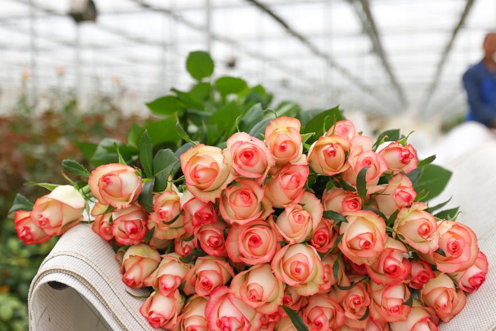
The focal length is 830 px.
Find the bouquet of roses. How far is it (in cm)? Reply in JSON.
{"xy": [278, 236], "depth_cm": 79.8}
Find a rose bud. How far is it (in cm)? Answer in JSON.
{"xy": [231, 318], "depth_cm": 79.4}
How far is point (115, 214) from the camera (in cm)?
85.6
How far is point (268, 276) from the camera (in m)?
0.799
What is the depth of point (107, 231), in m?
0.866
